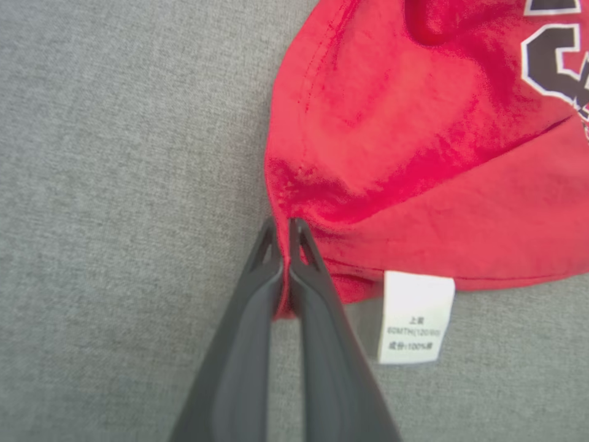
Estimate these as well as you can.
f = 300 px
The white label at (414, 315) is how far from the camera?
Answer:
11.2 cm
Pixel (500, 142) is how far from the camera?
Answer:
16.9 cm
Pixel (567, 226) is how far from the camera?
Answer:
16.1 cm
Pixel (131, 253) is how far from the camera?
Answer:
9.8 cm
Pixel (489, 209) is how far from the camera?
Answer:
14.4 cm
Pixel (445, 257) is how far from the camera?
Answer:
13.1 cm
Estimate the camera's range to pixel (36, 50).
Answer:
10.1 cm
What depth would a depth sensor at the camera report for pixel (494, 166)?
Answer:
14.8 cm
